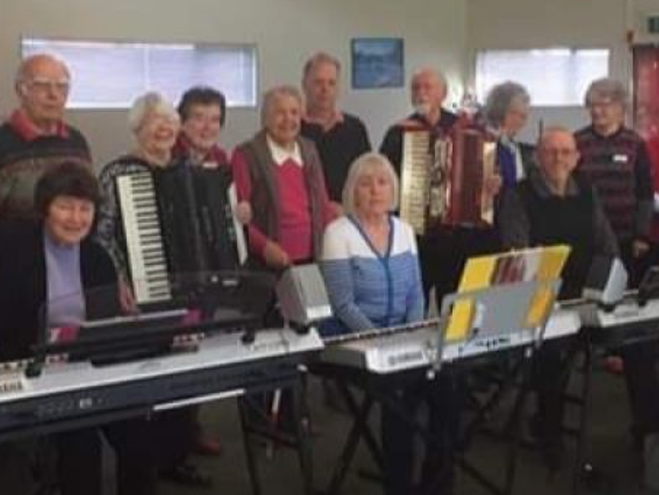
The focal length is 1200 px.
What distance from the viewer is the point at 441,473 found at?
146 inches

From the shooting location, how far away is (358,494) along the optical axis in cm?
406

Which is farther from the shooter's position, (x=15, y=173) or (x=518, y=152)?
(x=518, y=152)

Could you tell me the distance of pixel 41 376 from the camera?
2724mm

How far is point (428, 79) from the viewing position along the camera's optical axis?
468 centimetres

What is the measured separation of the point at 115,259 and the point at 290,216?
1066mm

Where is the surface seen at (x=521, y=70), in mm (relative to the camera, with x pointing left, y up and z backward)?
(-1666, 1533, -10385)

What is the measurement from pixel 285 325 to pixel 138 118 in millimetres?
973

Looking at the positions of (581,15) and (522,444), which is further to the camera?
(581,15)

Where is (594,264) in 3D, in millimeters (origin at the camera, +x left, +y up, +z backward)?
(-833, -53, -3759)

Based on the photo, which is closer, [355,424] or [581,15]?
[355,424]

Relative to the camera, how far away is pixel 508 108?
16.3ft

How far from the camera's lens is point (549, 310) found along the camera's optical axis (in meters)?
3.52

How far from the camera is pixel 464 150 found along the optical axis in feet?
15.0

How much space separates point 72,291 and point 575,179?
2111mm

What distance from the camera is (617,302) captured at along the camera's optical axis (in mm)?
3739

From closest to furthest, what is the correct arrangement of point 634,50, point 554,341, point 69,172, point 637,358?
point 69,172 < point 554,341 < point 637,358 < point 634,50

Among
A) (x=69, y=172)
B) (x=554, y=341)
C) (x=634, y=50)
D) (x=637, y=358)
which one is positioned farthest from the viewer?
(x=634, y=50)

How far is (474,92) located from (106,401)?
8211 millimetres

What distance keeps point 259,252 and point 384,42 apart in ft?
20.4

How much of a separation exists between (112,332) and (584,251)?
204 centimetres

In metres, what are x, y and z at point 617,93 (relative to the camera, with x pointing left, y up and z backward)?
(-1.21, 0.64, -5.00)

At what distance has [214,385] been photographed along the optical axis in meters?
2.98
